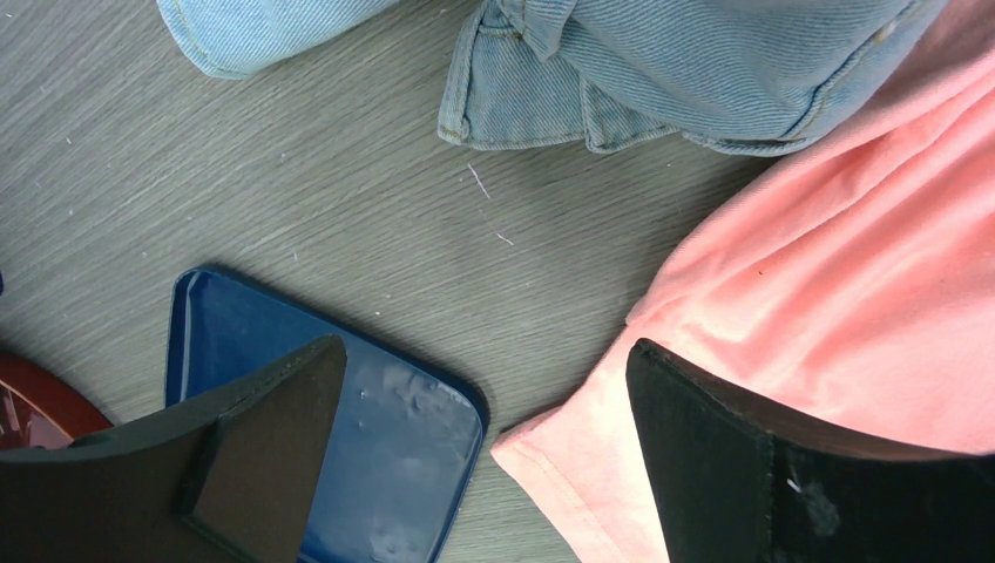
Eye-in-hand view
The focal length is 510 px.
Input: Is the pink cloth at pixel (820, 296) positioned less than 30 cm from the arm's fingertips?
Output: Yes
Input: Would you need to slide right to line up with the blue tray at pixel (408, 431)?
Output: No
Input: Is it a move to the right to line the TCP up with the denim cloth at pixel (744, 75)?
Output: Yes
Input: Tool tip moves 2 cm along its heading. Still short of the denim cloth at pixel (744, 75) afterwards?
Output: Yes
